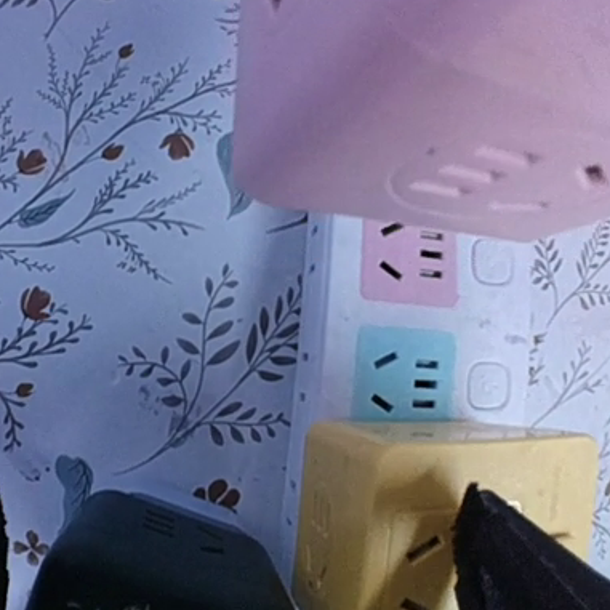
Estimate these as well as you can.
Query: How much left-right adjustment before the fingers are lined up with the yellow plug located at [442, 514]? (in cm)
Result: right: 4.2
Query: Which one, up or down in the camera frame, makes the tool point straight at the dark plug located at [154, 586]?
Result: down
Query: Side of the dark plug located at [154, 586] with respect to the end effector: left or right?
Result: left
